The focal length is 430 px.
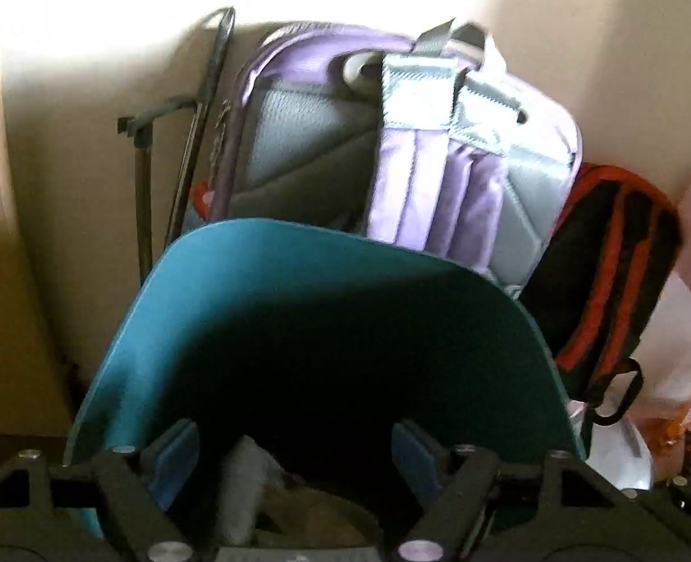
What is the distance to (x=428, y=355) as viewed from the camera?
318 mm

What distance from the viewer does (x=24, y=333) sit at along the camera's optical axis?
0.534 metres

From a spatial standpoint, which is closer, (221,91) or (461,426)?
(461,426)

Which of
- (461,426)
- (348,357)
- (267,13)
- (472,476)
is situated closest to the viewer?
(472,476)

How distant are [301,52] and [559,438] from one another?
0.279 metres

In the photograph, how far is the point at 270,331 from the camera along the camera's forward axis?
31.2 cm

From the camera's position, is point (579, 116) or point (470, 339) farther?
point (579, 116)

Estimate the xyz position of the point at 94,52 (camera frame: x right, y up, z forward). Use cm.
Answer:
(-29.3, 28.9, 39.6)

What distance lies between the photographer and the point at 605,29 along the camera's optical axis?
1.277 feet

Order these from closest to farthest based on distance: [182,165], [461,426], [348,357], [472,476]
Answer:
[472,476], [461,426], [348,357], [182,165]

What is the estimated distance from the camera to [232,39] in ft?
1.357

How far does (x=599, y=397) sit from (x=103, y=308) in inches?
32.57

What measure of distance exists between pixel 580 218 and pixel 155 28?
1.806ft

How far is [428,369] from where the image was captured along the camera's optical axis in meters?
0.322

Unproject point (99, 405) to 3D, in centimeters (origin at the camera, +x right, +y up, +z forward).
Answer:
(-9.6, -4.8, 14.2)

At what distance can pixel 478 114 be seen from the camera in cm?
28.0

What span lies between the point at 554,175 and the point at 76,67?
540 mm

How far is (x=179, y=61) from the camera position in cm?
42.3

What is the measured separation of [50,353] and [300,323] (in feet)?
1.814

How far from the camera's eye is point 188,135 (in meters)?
0.450

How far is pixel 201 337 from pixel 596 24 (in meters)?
0.563

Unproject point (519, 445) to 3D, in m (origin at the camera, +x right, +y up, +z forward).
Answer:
(0.105, -0.093, 0.222)
